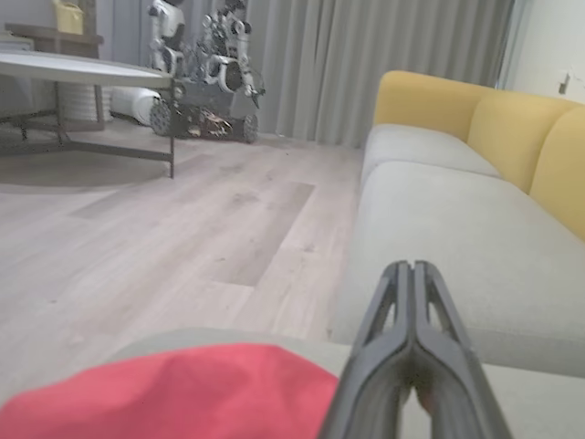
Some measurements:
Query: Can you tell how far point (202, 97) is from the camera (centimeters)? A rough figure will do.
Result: About 328 cm.
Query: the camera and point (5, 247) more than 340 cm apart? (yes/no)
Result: No.
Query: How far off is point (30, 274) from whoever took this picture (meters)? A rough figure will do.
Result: About 1.34 m.
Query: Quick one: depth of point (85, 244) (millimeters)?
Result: About 1530 mm.
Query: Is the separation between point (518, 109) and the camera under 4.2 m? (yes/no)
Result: Yes.
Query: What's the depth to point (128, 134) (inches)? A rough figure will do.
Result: About 124 in.
